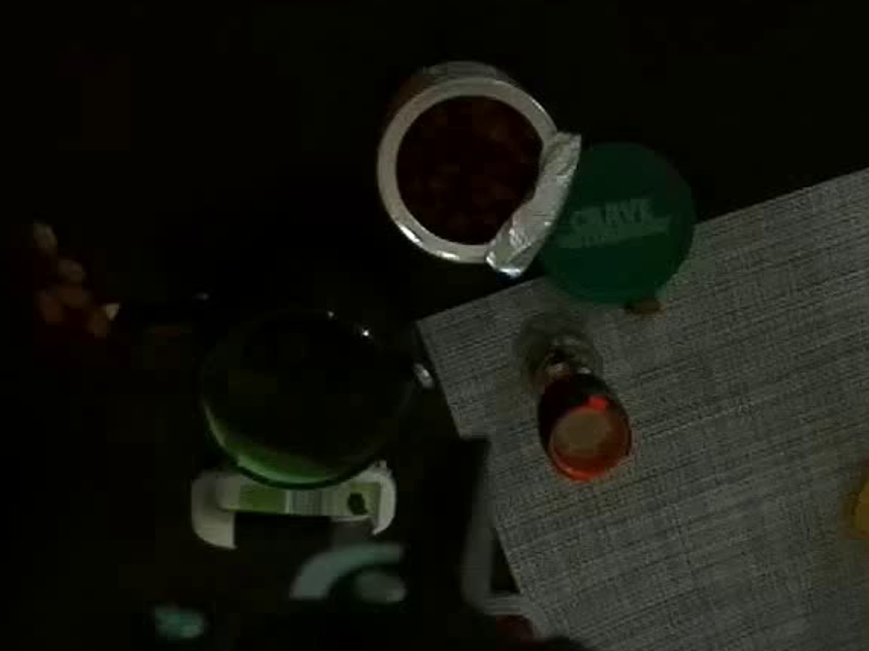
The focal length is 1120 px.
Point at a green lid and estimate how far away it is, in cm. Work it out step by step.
Position in the image: (620, 241)
Edges: (594, 302), (655, 153)
Apparent span = sqrt((655 - 594)^2 + (302 - 153)^2) = 161 px
Physical span ≈ 8.5 cm
Distance from the camera = focal length * physical span / apparent span = 1120 * 8.5 / 161 = 59.1 cm
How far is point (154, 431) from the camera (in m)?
0.59
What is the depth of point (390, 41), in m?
0.54
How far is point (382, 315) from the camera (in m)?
0.50
